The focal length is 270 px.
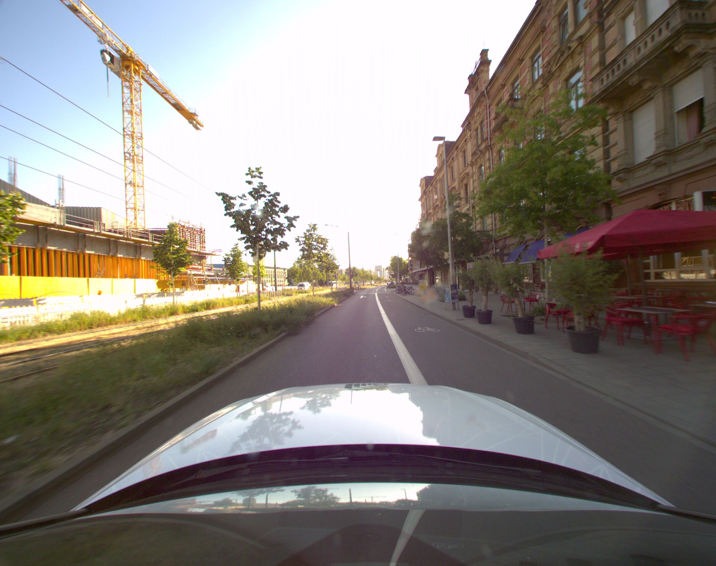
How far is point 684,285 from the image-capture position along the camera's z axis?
9084mm

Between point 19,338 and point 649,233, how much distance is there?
17.9 metres

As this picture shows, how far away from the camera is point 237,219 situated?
31.1 ft

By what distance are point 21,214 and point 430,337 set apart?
15583 millimetres

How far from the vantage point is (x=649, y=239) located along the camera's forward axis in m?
4.79

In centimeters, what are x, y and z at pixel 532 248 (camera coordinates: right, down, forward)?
(1074, -203, 1692)

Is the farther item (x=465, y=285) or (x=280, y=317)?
(x=465, y=285)

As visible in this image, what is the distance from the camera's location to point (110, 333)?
1050cm

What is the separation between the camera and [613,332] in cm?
630

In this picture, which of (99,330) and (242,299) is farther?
(242,299)

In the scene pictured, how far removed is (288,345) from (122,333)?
823cm

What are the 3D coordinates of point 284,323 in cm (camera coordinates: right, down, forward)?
(-250, 132, 854)

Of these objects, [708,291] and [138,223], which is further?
[138,223]

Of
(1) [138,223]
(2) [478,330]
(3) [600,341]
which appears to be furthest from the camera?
(1) [138,223]

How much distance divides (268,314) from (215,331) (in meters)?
1.58

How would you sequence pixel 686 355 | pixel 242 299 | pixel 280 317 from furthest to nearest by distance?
pixel 242 299 → pixel 280 317 → pixel 686 355

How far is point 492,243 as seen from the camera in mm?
22407

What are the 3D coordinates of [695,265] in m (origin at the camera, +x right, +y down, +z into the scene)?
(11.13, -0.52, 8.95)

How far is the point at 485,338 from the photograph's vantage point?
7.17 m

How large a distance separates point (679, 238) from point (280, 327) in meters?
9.21

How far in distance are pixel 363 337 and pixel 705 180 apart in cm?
1175

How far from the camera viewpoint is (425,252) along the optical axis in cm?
2621

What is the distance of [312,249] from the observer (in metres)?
19.7
